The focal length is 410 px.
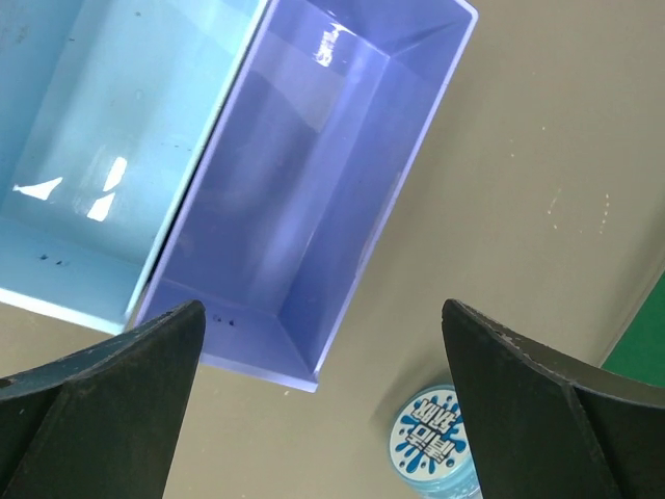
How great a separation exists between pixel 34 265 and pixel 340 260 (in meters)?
0.122

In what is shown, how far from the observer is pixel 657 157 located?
29.6cm

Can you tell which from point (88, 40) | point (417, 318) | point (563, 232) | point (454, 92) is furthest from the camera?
point (563, 232)

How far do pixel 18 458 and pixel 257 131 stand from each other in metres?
0.178

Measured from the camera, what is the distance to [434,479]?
0.218 meters

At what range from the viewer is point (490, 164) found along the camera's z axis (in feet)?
0.842

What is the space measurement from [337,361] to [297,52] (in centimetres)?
17.6

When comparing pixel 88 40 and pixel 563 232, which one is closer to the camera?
pixel 88 40

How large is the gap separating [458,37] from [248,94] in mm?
103

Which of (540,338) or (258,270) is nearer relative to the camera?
(258,270)

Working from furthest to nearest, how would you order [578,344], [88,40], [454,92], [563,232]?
[578,344] → [563,232] → [454,92] → [88,40]

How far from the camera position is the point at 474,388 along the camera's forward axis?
0.117 metres

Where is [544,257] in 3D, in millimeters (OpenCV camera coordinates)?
(149, 3, 283)

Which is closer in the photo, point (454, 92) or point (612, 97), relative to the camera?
point (454, 92)

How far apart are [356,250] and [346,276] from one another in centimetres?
1.2

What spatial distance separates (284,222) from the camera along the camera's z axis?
223 mm

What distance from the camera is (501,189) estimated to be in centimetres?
26.2

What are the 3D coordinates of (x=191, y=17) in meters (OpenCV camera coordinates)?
(-0.067, -0.112, 0.191)

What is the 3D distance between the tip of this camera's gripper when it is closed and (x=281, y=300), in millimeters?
85

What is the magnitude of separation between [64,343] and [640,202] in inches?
15.21

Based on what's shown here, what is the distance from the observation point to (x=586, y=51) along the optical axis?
0.262m

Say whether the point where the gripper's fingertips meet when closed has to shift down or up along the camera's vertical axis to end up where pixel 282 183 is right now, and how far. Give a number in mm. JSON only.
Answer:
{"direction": "up", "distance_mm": 58}

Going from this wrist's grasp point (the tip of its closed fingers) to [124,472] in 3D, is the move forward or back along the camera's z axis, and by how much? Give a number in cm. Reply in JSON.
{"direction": "back", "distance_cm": 5.8}

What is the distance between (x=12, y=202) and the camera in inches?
7.31

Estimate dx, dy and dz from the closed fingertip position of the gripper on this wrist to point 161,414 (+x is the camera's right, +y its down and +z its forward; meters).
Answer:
(-0.043, 0.024, -0.038)

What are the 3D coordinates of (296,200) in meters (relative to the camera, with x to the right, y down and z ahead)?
(-0.020, -0.029, 0.223)

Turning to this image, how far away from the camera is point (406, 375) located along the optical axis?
0.878 ft
